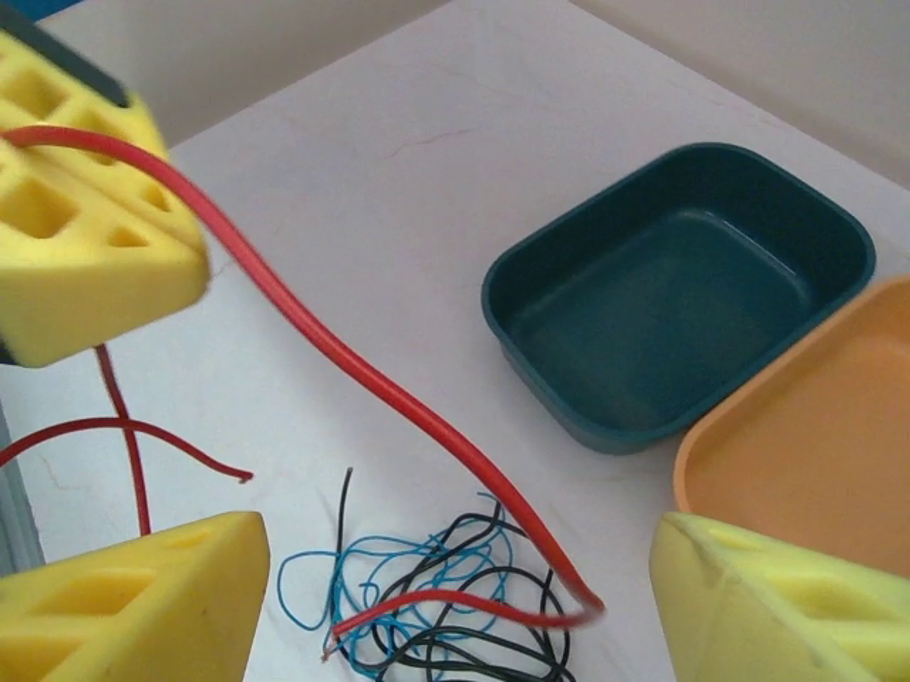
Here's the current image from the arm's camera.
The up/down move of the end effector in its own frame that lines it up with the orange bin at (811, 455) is 152mm down.
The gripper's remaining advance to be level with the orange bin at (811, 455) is 217mm.
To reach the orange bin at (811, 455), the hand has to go right.
